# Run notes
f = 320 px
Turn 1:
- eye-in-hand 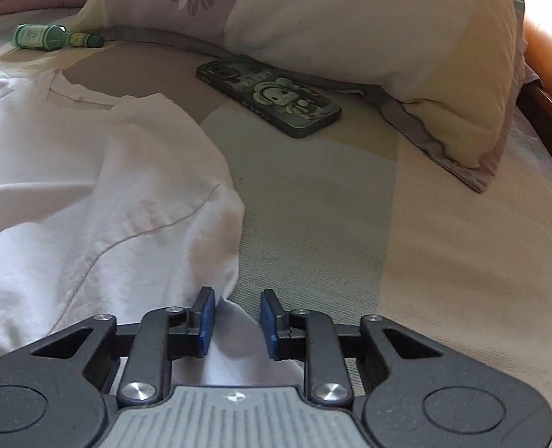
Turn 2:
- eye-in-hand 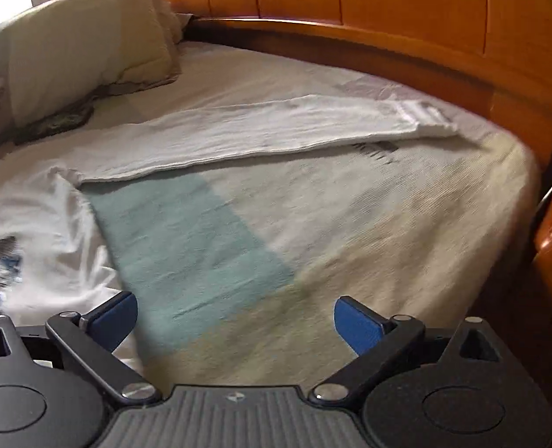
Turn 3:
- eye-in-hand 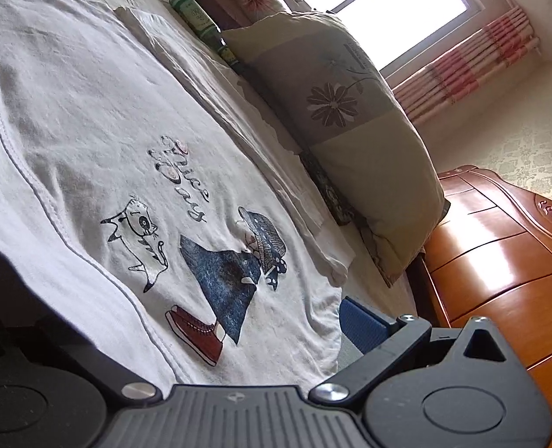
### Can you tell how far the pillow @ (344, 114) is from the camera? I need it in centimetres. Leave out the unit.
66.0

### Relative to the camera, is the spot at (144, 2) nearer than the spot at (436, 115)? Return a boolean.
true

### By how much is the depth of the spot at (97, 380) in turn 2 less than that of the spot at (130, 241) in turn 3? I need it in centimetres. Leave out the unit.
10.9

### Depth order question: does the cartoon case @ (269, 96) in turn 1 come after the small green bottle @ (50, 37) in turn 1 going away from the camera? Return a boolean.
false

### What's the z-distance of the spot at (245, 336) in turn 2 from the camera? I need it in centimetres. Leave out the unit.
17.2

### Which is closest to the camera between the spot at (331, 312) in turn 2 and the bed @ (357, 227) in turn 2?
spot at (331, 312) in turn 2

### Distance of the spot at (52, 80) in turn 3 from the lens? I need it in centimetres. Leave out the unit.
17.1

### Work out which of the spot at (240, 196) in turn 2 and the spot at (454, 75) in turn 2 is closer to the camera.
spot at (240, 196) in turn 2

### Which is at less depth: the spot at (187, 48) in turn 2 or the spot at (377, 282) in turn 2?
spot at (377, 282) in turn 2

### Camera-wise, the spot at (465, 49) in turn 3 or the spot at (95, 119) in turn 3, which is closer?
spot at (95, 119) in turn 3

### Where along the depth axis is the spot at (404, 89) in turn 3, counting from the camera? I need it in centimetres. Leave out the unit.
226.8

